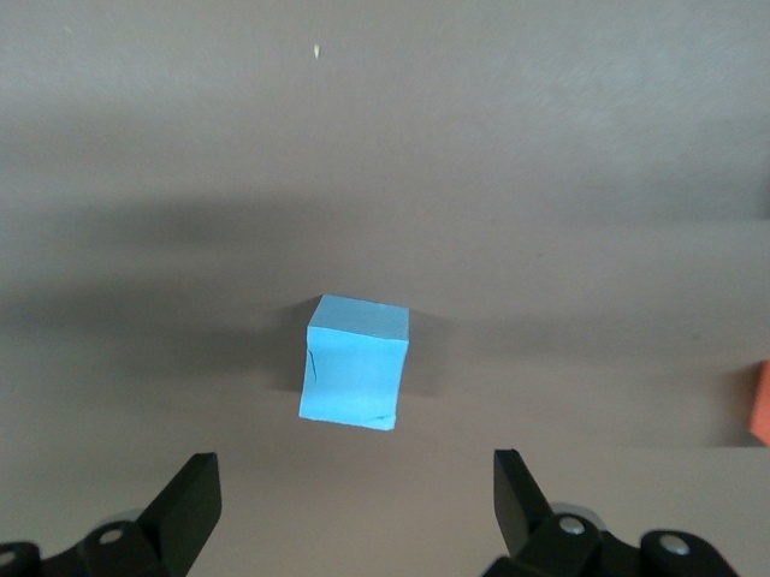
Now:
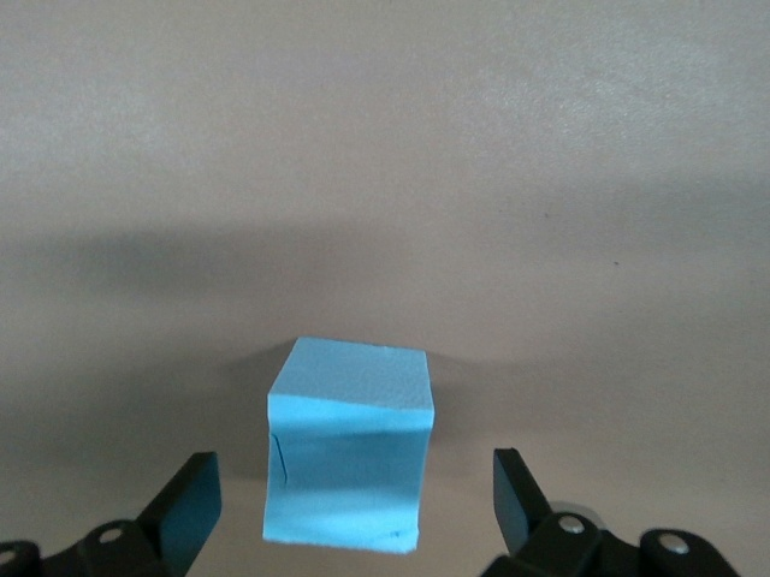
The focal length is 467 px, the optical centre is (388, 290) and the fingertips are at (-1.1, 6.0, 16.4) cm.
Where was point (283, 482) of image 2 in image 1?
[314, 381]
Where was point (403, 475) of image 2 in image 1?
[387, 380]
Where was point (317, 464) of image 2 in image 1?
[337, 369]
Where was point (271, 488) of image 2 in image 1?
[306, 384]
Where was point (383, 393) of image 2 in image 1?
[378, 330]
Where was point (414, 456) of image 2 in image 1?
[395, 368]
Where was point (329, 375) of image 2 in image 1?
[344, 318]
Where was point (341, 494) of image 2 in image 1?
[349, 386]
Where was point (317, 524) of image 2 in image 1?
[333, 409]
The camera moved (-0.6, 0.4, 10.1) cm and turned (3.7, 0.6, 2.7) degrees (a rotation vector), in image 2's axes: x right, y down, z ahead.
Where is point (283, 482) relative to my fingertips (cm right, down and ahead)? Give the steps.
Same point in image 1: (314, 381)
Lens distortion: small
Corrected for the turn = (314, 381) rotated by (-3.7, -0.6, -2.7) degrees = (313, 417)
Disparity in y = 417 - 482 = -65 px
Pixels from centre = 417 - 290 = 127 px
Depth = (focal length * move down - pixels from centre * move ahead) / disparity = (467 * 0.4 - 127 * 10.1) / (-65) = (186.8 - 1282.7) / (-65) = -1095.9 / (-65) = 16.9 cm
Right of the camera = (x - centre x) * depth / focal length = (283 - 388) * 16.9 / 467 = -3.8 cm
Down from the camera = (y - centre y) * depth / focal length = (482 - 290) * 16.9 / 467 = 6.9 cm
Offset = (right, down, depth) - fingertips = (-3.8, 6.9, 16.9) - (-1.1, 6.0, 16.4) = (-2.7, 0.9, 0.5) cm
Between the fingers? maybe
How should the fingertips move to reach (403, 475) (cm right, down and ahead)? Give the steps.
Same point in image 1: (387, 380)
Lens distortion: small
Corrected for the turn = (387, 380) rotated by (-3.7, -0.6, -2.7) degrees = (387, 412)
Disparity in y = 412 - 475 = -63 px
Pixels from centre = 412 - 290 = 122 px
Depth = (focal length * move down - pixels from centre * move ahead) / disparity = (467 * 0.4 - 122 * 10.1) / (-63) = (186.8 - 1232.2) / (-63) = -1045.4 / (-63) = 16.6 cm
Right of the camera = (x - centre x) * depth / focal length = (403 - 388) * 16.6 / 467 = 0.5 cm
Down from the camera = (y - centre y) * depth / focal length = (475 - 290) * 16.6 / 467 = 6.6 cm
Offset = (right, down, depth) - fingertips = (0.5, 6.6, 16.6) - (-1.1, 6.0, 16.4) = (1.6, 0.6, 0.2) cm
Between the fingers? yes
